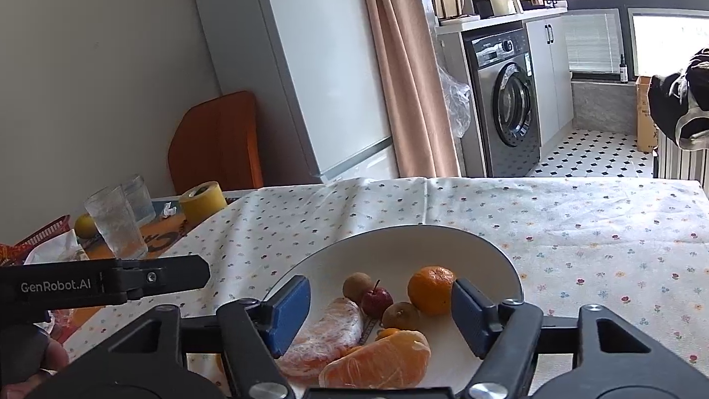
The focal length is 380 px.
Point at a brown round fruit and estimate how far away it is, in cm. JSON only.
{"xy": [402, 314], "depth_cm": 26.2}
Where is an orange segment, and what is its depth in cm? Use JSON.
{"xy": [397, 360], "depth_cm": 22.0}
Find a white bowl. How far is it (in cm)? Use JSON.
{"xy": [391, 253], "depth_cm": 34.3}
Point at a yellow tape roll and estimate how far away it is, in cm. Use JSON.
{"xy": [201, 201], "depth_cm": 57.9}
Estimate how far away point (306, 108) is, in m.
1.05
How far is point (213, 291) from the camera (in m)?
0.38
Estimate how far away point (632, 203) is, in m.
0.35
